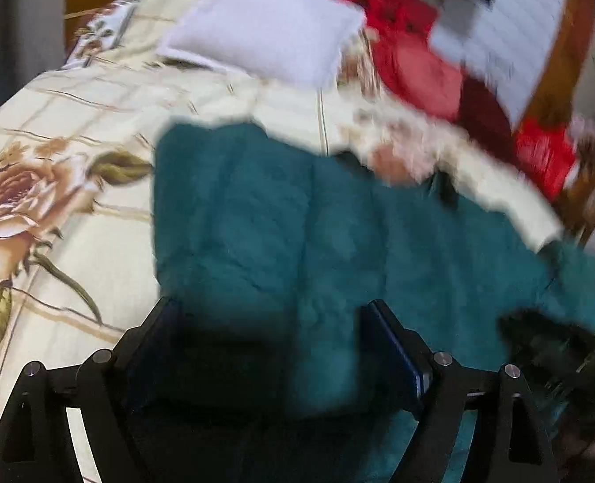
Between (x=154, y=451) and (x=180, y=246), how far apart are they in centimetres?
9.8

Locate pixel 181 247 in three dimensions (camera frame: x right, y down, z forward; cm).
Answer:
(-5.3, 0.3, 11.7)

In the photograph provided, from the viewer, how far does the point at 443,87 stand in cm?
75.8

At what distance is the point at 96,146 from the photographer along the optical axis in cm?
21.9

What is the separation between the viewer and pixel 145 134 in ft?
0.808

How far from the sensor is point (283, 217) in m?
0.133

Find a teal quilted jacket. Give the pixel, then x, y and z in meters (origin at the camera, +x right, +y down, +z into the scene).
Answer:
[276,228], at (-0.010, -0.006, 0.129)

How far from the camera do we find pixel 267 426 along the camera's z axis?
0.097 metres

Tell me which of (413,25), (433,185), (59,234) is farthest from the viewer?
(413,25)

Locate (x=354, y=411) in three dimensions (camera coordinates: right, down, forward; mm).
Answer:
(27, 75, 102)

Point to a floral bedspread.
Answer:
(33, 132)

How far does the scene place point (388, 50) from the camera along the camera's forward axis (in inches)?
28.59

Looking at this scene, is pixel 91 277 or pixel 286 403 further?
pixel 91 277

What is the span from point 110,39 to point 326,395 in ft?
2.620

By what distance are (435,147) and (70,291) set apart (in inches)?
23.53

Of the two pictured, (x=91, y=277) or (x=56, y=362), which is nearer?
(x=56, y=362)

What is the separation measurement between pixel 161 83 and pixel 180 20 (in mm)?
237

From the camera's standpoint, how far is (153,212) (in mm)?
132

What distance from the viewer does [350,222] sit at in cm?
14.4
